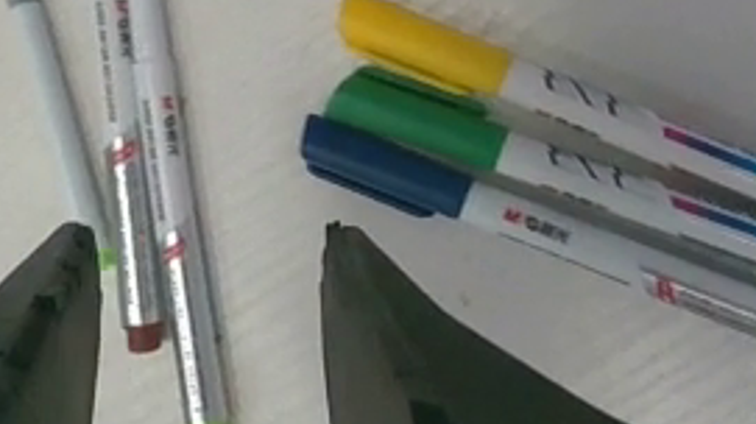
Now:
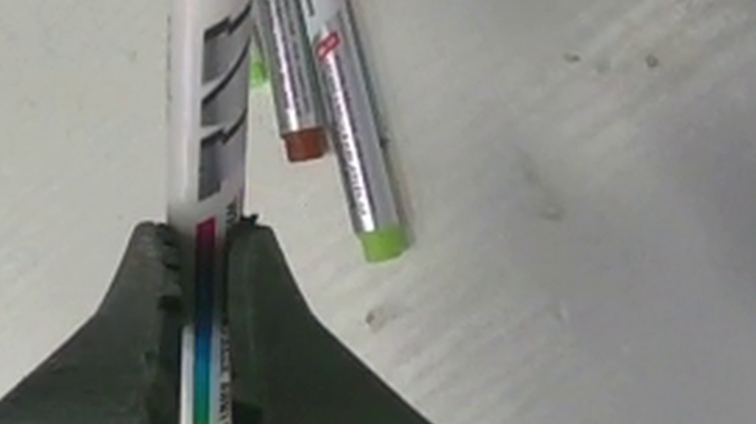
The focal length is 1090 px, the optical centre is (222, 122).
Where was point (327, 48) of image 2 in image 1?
[174, 254]
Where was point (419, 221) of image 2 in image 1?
[245, 414]
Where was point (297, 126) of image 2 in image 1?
[138, 321]
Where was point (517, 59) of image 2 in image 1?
hidden
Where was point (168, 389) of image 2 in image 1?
on the gripper
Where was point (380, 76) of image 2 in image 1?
[220, 278]
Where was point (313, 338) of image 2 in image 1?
on the gripper
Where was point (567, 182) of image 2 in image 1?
hidden
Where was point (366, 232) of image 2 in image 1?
out of view
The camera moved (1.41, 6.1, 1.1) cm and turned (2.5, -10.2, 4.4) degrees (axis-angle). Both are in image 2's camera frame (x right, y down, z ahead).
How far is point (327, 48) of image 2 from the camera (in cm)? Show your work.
In image 1: (174, 254)
Lens distortion: small
With the camera's turn undone = (174, 254) rotated by (-2.5, 10.2, -4.4) degrees = (381, 300)
Shift in y = 300 - 48 = 252 px
Pixels from centre = 300 - 122 = 178 px
Depth = (focal length · move down - pixels from centre · move ahead) / shift = (1090 · 6.1 - 178 · 1.1) / 252 = (6649 - 195.8) / 252 = 6453.2 / 252 = 25.6 cm
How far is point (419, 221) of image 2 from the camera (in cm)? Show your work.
In image 1: (245, 414)
Lens distortion: small
With the camera's turn undone = (245, 414) rotated by (-2.5, 10.2, -4.4) degrees = (469, 462)
Shift in y = 462 - 221 = 241 px
Pixels from centre = 462 - 122 = 340 px
Depth = (focal length · move down - pixels from centre · move ahead) / shift = (1090 · 6.1 - 340 · 1.1) / 241 = (6649 - 374) / 241 = 6275 / 241 = 26.0 cm
